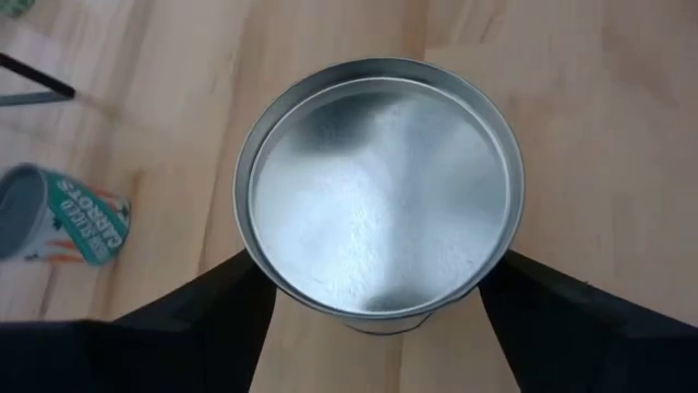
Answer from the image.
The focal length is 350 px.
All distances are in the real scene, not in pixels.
- How far do you reckon the point at (654, 322) is from the point at (116, 269)?
- approximately 297 mm
- what's the real distance the point at (133, 137) to the point at (217, 95)
- approximately 83 mm
- What is the distance between the point at (464, 52) and the point at (459, 123), measured point to point?
- approximately 140 mm
- is the point at (133, 137) further away than 680 mm from cam
- no
- What's the distance to the point at (217, 95) from the camera position?
- approximately 264 mm
